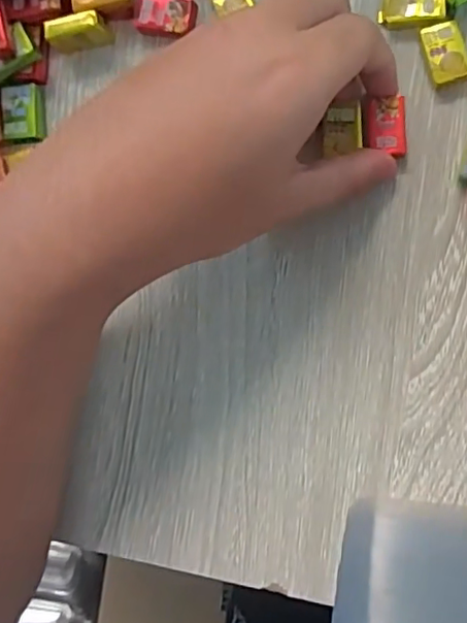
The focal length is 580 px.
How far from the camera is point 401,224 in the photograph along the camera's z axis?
242 mm

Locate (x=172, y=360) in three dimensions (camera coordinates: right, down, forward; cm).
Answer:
(-2.6, 2.2, 27.5)

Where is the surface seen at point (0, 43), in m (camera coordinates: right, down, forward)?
(-0.101, -0.119, 0.267)

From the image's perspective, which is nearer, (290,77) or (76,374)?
(290,77)

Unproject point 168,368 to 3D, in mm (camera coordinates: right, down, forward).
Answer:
(-27, 25, 276)

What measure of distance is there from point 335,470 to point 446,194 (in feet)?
0.427

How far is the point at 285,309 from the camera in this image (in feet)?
0.850

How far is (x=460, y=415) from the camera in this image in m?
0.238

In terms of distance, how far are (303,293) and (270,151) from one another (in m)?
0.083

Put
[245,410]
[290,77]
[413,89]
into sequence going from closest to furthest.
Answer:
[290,77]
[413,89]
[245,410]

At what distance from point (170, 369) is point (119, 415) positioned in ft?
0.105

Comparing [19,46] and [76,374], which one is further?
[19,46]

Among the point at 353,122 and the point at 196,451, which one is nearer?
the point at 353,122

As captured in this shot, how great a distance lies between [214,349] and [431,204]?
0.383 feet

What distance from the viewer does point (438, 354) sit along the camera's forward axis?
240mm

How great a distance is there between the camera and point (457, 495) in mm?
240

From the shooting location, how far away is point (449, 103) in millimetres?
234

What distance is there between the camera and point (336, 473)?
255mm

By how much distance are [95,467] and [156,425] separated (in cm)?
3.4

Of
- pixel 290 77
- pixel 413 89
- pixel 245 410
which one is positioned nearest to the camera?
pixel 290 77

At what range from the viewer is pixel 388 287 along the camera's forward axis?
24.5cm

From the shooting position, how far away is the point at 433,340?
9.45 inches

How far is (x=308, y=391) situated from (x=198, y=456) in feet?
0.193
